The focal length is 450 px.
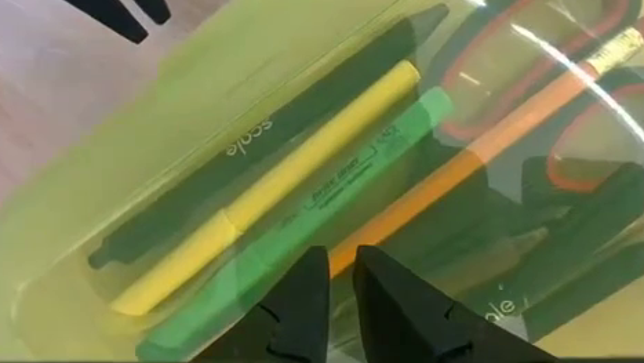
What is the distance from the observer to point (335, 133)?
129 mm

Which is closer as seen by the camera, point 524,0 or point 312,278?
point 312,278

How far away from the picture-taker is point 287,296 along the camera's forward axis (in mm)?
77

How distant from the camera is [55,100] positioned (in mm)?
137

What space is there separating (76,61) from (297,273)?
0.330 feet

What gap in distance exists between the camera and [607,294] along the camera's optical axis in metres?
0.137

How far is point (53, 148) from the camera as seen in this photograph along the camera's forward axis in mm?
140

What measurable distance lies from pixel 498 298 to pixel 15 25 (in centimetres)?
16.9

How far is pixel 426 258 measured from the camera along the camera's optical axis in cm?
13.8

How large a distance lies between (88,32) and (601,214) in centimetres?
16.3

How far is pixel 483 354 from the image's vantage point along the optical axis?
0.060 m

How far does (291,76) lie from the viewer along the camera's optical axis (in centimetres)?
13.4

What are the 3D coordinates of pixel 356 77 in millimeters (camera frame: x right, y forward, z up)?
(10, 134, 30)

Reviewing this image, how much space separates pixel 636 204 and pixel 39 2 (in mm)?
188

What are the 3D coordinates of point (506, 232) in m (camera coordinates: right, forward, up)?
(0.056, 0.137, -0.016)

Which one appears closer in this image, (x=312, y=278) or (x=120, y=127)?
(x=312, y=278)

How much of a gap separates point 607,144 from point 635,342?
0.203 feet

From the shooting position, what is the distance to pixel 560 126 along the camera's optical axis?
0.440 ft

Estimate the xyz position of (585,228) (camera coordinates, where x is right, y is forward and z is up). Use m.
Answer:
(0.079, 0.136, -0.014)

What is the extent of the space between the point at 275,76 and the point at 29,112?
7.9 centimetres
